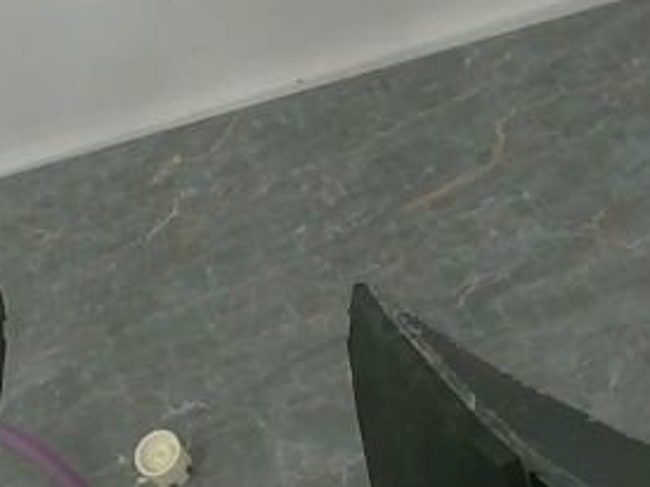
est. distance the surface at column 128, row 213 to the surface at column 478, row 469 (mm): 742
camera range to the surface at column 523, row 202 (mm): 693
depth at the surface at column 204, row 315 (mm): 712
the surface at column 107, row 53 observed depth (mm): 822
line length the surface at column 195, row 171 to the surface at column 107, row 53 (mm): 138
sensor-to-surface at column 478, row 469 distance (mm): 89
camera-to-surface at column 128, row 213 distance (mm): 805
